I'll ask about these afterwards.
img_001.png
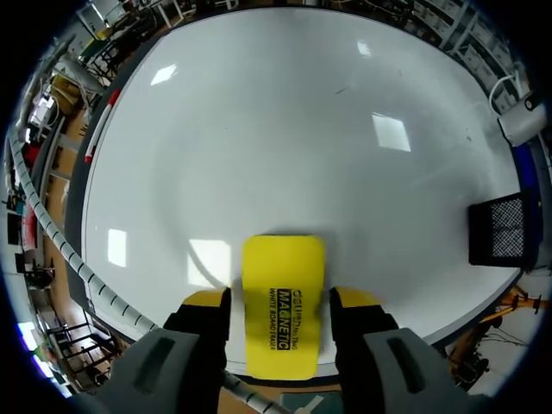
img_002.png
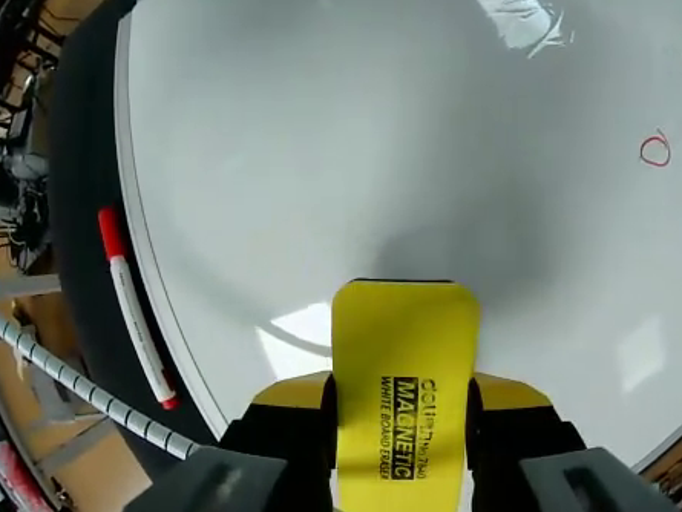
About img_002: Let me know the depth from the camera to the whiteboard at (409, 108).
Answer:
Around 16.2 cm
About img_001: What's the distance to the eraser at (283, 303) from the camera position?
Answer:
Around 9.8 cm
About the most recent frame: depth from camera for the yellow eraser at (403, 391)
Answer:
Around 9.5 cm
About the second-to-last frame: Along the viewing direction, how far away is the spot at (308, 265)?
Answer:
Around 10.2 cm
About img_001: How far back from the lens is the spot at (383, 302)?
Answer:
Around 11.9 cm
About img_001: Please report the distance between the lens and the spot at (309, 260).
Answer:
Around 10.2 cm
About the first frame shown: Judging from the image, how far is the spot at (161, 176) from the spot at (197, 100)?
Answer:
Around 9.0 cm
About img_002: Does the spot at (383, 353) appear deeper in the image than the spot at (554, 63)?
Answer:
No
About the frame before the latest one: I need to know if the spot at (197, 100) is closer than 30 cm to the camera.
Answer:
Yes
